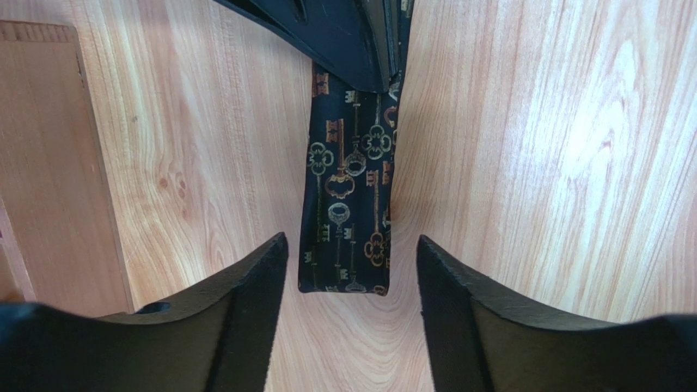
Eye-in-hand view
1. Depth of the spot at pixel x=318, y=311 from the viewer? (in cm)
19.3 cm.
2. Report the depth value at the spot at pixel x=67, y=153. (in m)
0.166 m.
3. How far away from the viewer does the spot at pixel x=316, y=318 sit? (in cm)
19.6 cm.
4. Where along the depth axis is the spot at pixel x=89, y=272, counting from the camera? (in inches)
7.4 in.
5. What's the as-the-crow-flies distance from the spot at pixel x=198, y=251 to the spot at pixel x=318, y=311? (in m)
0.074 m.
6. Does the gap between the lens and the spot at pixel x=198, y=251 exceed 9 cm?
Yes.
